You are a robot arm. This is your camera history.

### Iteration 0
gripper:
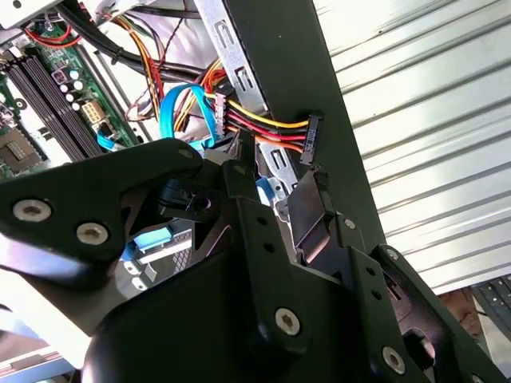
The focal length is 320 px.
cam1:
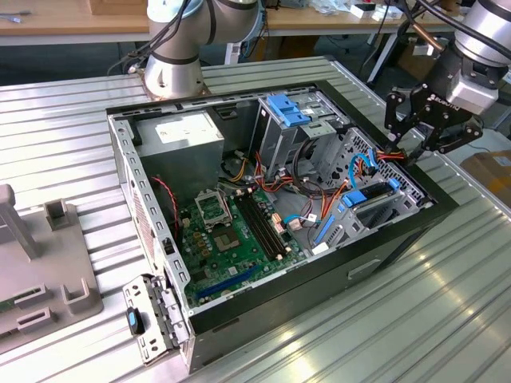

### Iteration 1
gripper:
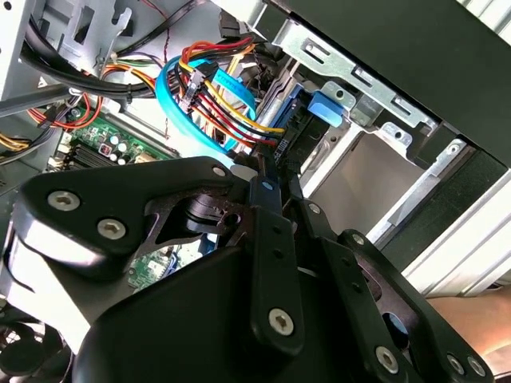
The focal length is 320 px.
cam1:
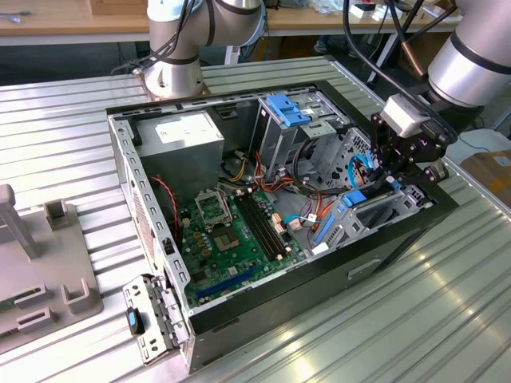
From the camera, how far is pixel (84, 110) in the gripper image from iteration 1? 11.8 inches.
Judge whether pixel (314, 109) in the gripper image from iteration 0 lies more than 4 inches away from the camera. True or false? True.
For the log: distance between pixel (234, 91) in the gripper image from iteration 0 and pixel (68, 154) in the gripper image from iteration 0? 10.0 inches.
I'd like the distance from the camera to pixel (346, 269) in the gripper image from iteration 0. 3.8 inches.
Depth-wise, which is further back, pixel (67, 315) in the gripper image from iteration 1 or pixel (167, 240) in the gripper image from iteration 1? Pixel (167, 240) in the gripper image from iteration 1.
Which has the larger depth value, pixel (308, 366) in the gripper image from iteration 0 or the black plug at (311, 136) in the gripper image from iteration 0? The black plug at (311, 136) in the gripper image from iteration 0.
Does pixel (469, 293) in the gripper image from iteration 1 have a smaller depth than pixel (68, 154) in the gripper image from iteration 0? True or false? False.
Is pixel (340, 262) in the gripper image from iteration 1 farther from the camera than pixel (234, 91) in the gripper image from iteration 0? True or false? False.
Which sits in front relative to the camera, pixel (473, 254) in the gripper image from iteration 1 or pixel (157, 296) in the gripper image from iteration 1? Pixel (157, 296) in the gripper image from iteration 1.
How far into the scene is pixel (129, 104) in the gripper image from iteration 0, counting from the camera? 12.8 inches.
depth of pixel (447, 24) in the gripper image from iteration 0 11.7 inches.
